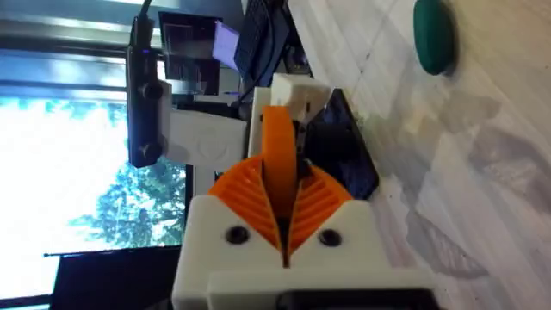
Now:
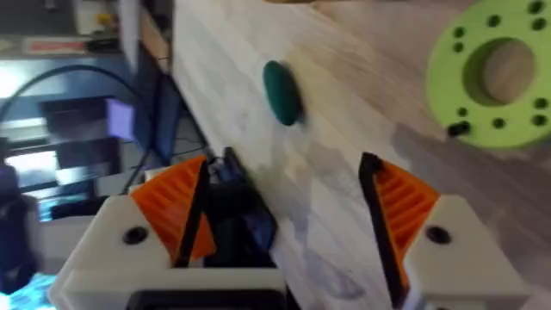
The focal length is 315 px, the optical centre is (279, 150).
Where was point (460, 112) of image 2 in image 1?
out of view
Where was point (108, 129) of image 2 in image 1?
[212, 51]
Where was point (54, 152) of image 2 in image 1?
[163, 63]
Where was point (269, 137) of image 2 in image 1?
[394, 84]
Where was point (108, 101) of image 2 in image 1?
[216, 23]
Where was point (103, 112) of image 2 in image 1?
[212, 33]
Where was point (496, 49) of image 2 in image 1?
out of view
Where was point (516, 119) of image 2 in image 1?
out of view
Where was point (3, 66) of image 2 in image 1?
out of view
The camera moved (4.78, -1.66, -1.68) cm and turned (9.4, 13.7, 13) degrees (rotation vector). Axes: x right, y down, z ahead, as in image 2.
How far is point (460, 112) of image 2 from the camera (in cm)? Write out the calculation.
In image 1: out of view, so can't triangulate
Depth: about 19.9 cm
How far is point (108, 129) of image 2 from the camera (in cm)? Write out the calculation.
In image 1: (212, 51)
Lens distortion: small
Corrected for the turn = (212, 51) rotated by (-9.4, -13.7, -13) degrees = (115, 126)
Parallax in x = 115 - 108 = 7 px, too small to triangulate
Depth: about 195.6 cm
